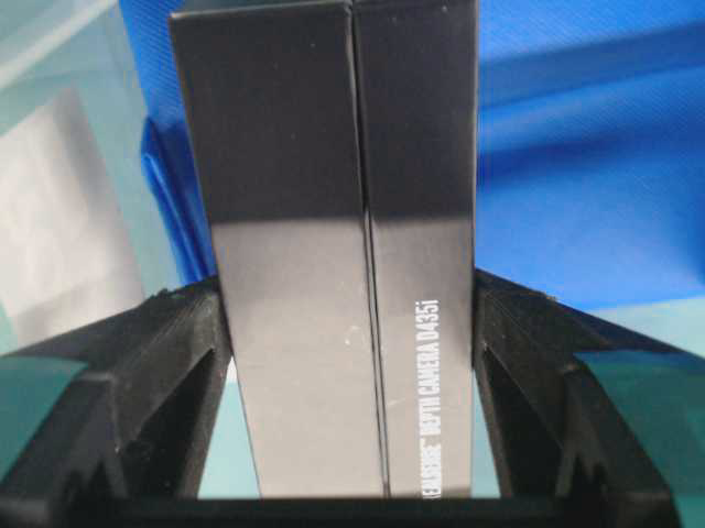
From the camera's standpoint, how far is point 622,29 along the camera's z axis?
215mm

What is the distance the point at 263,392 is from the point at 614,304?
0.554 ft

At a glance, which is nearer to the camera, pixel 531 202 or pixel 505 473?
pixel 505 473

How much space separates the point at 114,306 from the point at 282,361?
0.195 feet

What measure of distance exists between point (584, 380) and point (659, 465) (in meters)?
0.01

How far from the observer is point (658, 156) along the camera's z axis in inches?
9.40

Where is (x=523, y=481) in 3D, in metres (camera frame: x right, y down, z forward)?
(0.033, 0.040, 0.125)

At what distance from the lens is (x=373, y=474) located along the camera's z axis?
0.16m

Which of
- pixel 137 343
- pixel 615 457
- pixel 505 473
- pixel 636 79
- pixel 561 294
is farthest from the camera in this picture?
pixel 561 294

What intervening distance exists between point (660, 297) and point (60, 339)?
0.23 metres

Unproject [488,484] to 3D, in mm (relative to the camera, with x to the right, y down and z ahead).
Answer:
(74, 113, 351)

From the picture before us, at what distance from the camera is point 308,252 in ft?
0.44

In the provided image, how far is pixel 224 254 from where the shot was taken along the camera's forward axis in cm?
13.4

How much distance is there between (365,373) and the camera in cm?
14.7

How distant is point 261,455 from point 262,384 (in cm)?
1.9

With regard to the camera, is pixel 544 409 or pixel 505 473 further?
pixel 505 473

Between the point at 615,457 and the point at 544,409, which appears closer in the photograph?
the point at 615,457

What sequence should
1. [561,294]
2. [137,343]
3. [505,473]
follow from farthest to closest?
[561,294] > [505,473] > [137,343]

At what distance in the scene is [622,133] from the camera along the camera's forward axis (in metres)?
0.23

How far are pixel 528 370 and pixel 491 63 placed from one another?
133mm

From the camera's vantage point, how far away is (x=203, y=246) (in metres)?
0.22

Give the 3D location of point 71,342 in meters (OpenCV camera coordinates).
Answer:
(-0.043, 0.014, 0.112)

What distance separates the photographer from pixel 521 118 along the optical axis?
229 mm
